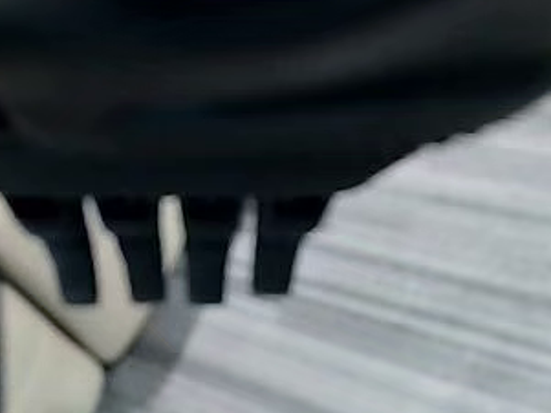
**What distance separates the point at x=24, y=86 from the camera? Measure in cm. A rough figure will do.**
Looks like 6 cm.

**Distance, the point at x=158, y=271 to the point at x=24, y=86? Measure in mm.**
72 mm or so.

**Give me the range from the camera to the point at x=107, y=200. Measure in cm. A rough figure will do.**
Around 10 cm.

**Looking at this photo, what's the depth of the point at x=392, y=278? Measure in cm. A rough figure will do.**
About 69 cm from the camera.

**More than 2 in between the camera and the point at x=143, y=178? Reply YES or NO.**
YES

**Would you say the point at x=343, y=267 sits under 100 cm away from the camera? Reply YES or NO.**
YES

